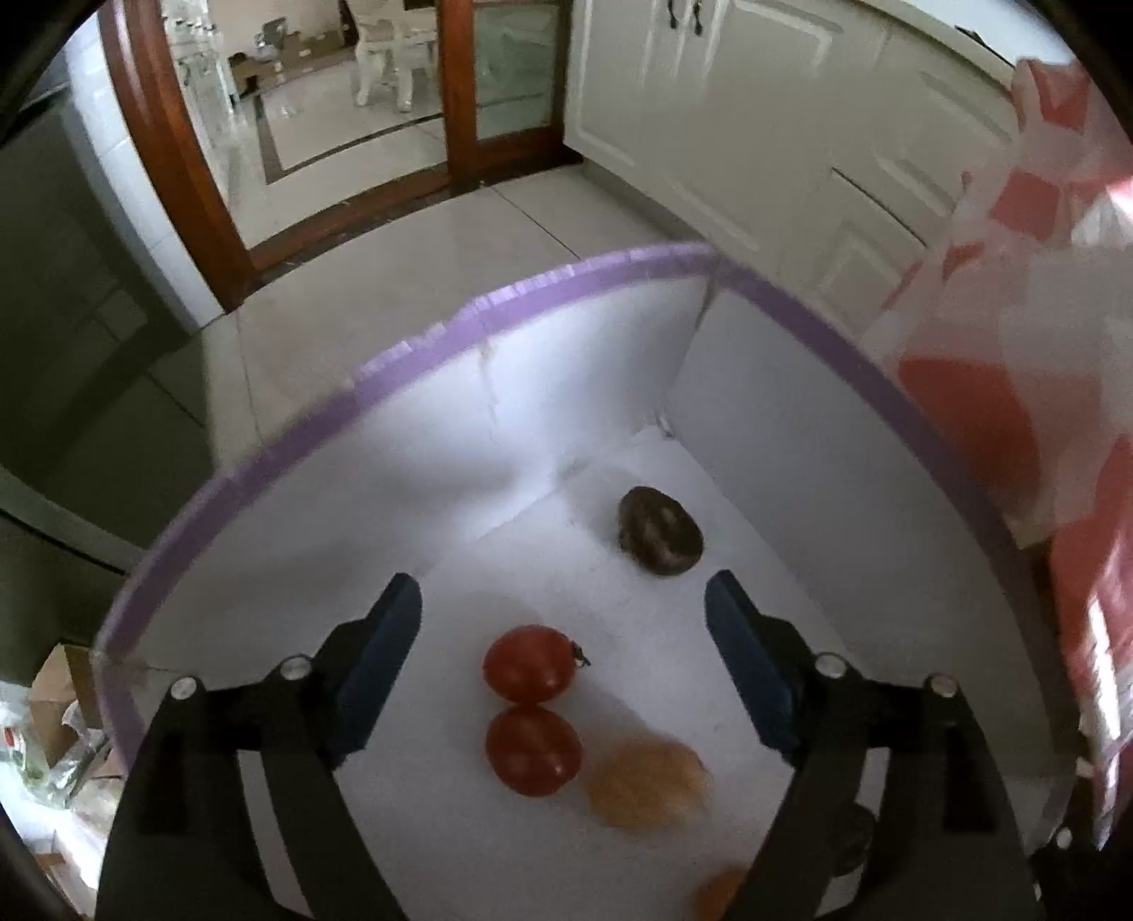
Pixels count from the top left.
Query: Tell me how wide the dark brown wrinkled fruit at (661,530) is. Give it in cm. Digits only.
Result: 4
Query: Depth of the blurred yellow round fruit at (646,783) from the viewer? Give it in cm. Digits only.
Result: 13
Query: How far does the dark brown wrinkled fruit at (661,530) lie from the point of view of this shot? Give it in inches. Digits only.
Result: 7
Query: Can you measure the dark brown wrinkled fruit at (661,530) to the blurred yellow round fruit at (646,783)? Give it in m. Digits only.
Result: 0.10
